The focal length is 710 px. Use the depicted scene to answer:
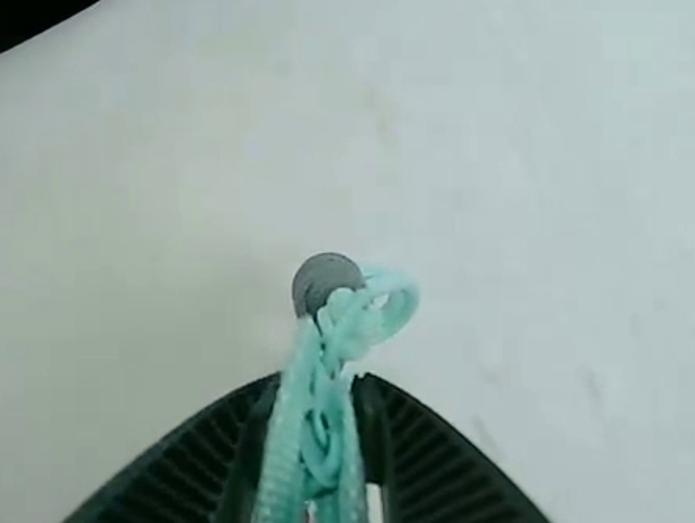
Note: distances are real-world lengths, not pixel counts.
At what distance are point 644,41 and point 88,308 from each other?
0.916ft

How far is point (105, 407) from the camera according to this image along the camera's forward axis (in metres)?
0.331

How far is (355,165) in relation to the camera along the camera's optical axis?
32.4cm

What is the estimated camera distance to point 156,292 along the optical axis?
0.336 meters

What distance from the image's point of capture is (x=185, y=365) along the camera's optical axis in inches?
12.80

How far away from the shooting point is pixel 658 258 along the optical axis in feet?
0.941

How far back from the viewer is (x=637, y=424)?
0.908ft

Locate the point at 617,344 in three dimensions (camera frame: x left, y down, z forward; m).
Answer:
(-0.108, 0.033, 0.284)

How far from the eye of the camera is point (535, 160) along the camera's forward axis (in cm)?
30.5

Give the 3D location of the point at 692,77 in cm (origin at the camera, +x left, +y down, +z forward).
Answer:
(-14.3, -7.6, 29.7)

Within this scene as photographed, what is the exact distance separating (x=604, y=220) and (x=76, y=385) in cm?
25.2

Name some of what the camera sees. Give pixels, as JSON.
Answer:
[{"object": "looped green cord", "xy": [377, 305]}, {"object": "dark round knob", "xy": [323, 289]}]

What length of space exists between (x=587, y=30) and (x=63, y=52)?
0.260 m

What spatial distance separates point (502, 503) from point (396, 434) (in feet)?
0.087

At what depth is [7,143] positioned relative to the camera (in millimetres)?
373
